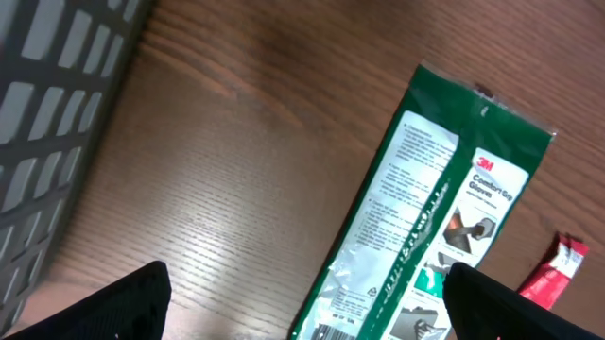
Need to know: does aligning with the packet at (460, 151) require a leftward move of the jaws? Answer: no
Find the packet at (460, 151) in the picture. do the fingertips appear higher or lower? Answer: lower
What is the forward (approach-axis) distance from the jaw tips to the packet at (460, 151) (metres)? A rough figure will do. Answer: 0.17
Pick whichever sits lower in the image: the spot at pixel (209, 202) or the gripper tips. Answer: the gripper tips
